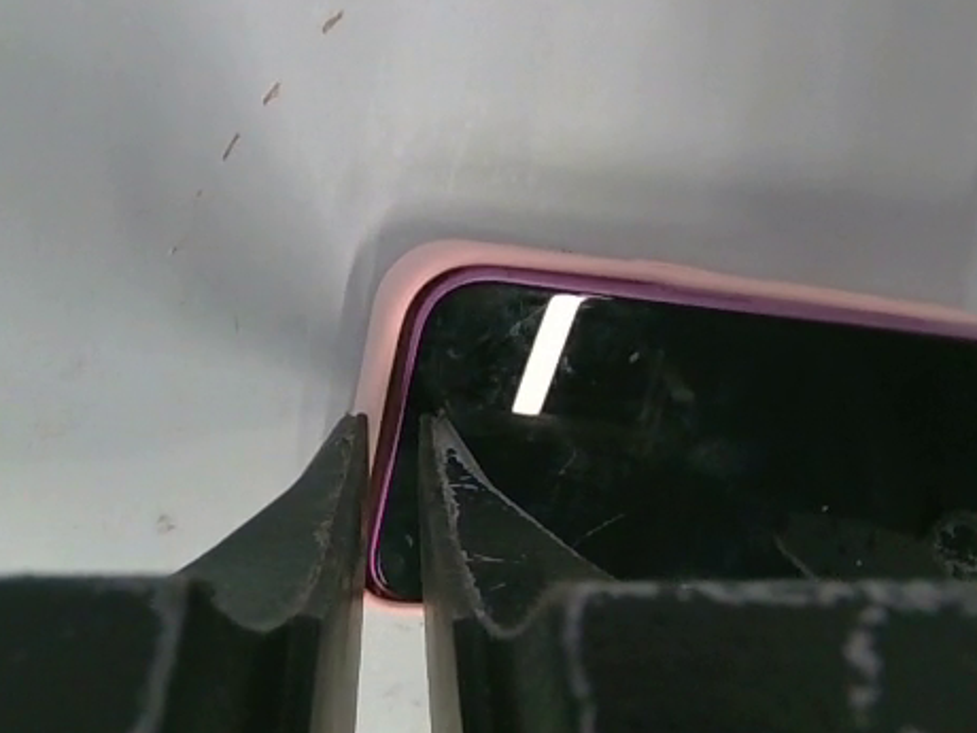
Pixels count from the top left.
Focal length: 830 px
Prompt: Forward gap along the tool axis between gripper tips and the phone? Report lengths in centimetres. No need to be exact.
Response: 1 centimeter.

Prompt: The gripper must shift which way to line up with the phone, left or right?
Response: Right.

